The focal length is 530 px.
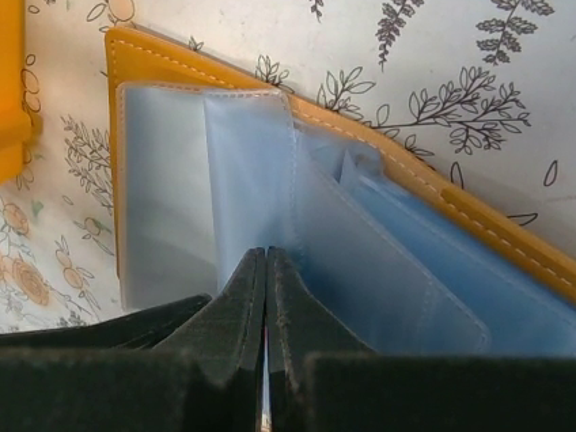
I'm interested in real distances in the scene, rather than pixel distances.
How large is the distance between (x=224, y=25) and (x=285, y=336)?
0.081 m

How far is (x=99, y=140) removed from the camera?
7.04 inches

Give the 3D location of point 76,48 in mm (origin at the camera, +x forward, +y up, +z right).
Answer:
(163, 53, -66)

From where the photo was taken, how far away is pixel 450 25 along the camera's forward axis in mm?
103

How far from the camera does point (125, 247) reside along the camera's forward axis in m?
0.183

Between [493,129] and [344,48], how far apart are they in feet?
0.119

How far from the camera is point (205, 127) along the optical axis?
0.459 feet

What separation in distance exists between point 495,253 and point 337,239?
0.039m

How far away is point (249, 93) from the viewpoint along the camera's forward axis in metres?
0.130

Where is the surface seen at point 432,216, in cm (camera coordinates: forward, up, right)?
(12.5, 0.0, 3.4)

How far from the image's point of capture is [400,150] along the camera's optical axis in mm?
121

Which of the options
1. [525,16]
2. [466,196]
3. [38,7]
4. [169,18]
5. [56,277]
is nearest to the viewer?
[525,16]

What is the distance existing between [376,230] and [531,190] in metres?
0.037

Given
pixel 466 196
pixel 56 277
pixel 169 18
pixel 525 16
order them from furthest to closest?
pixel 56 277, pixel 169 18, pixel 466 196, pixel 525 16

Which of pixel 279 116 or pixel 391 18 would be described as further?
pixel 279 116

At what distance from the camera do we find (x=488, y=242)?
4.75 inches

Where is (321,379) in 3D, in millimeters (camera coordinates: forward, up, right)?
(34, -10, 2)

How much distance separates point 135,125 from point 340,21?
0.229 feet

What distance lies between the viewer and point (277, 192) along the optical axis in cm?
14.1

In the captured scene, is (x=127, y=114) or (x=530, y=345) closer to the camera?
(x=530, y=345)

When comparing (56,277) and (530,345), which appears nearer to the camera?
(530,345)

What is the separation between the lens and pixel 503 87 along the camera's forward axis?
104mm

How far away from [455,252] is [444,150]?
0.025m
